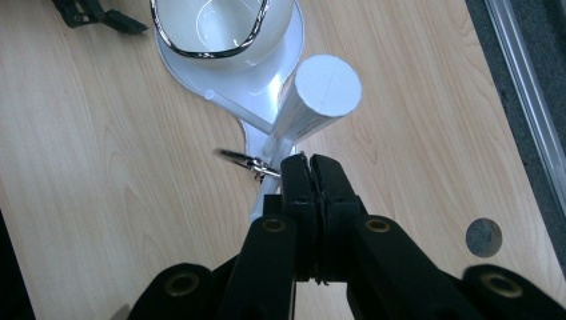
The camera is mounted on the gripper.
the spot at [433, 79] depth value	363 mm
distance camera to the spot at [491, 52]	1054 mm
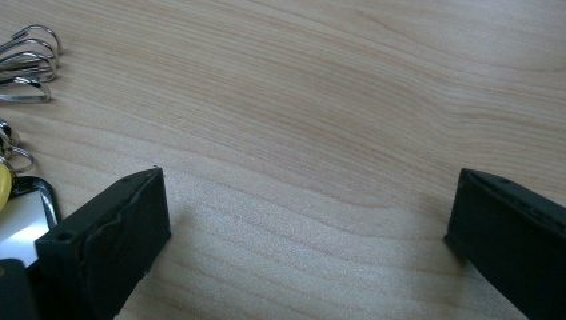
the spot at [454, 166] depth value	108 mm
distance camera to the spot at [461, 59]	132 mm
